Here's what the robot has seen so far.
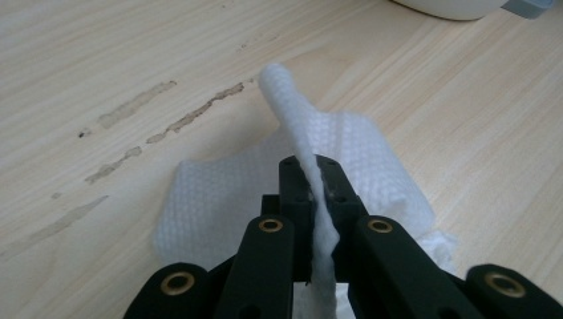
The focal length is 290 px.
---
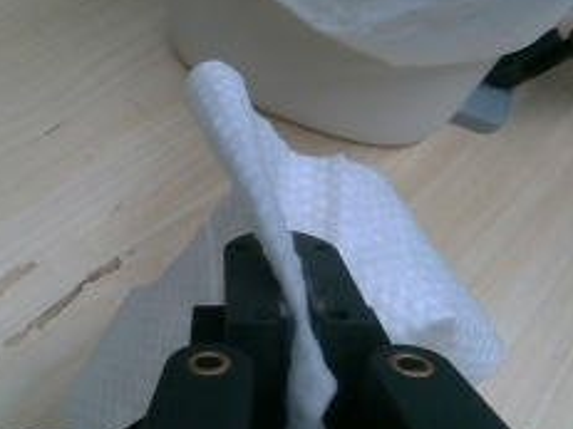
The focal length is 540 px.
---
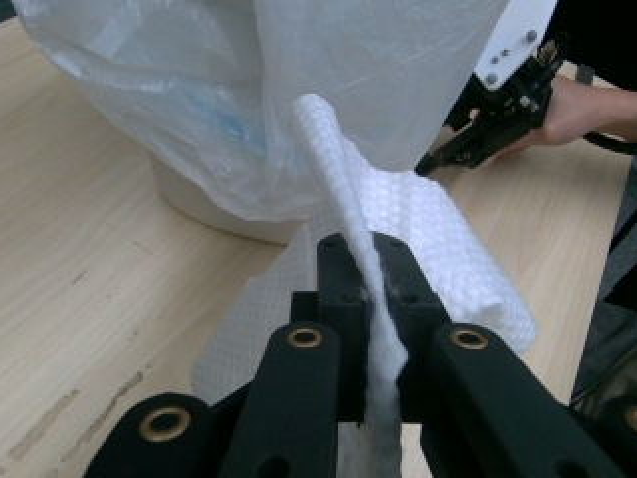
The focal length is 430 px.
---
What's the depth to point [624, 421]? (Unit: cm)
5.4 cm.
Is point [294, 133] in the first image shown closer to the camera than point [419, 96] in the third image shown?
Yes.
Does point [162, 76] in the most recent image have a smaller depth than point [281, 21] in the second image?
Yes.
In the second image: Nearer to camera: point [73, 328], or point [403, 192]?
Point [73, 328].
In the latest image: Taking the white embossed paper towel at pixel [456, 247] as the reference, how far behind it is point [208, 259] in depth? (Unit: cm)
18.4 cm.
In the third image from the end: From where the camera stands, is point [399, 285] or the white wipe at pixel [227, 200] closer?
Point [399, 285].
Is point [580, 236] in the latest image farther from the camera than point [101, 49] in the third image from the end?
Yes.
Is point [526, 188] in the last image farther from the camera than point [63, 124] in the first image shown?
Yes.
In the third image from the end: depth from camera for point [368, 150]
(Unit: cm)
14.3 cm.
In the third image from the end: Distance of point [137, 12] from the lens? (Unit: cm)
17.5 cm.
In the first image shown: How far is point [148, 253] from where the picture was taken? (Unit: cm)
13.0 cm.
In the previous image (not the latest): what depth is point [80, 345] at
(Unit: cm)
21.6 cm.
